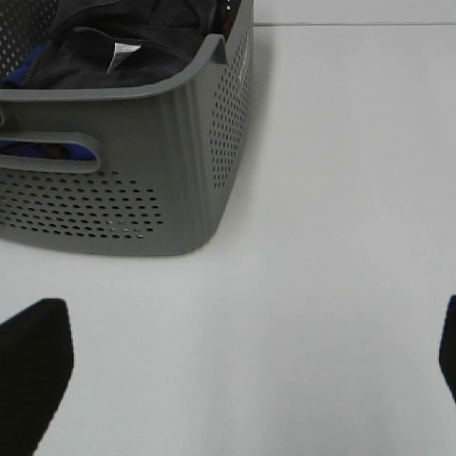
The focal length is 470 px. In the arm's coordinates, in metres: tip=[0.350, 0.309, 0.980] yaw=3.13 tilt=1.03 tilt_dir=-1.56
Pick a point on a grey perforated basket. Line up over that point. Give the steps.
Grey perforated basket: pixel (145, 180)
Where the gripper would land: below the image
Offset right in the image ≈ -0.083 m
Offset up in the image ≈ 0.178 m
Image right, in the arm's axes = (cos(yaw), sin(yaw)) = (cos(3.13), sin(3.13)) = (-1.000, 0.012)
Image up, in the arm's axes = (-sin(yaw), cos(yaw)) = (-0.012, -1.000)
Move = offset right × image right + offset up × image up = -0.083 × (-1.000, 0.012) + 0.178 × (-0.012, -1.000) = (0.081, -0.179) m
Goal = tip + move = (0.350, 0.309) + (0.081, -0.179) = (0.431, 0.130) m
Length of the move = √(0.081² + (-0.179)²) = 0.196 m
Lined up before moving (within 0.02 m)? 0.196 ≥ 0.02, so no
